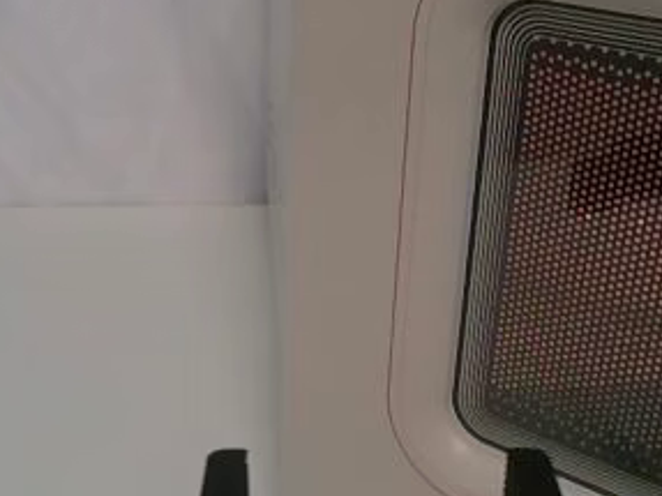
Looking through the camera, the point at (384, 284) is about 0.259 meters away.
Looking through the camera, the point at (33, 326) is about 0.436 meters away.
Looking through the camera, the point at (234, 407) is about 0.386 meters away.
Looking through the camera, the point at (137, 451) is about 0.358 meters away.
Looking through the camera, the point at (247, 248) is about 0.522 meters away.
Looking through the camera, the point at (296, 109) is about 0.246 meters away.
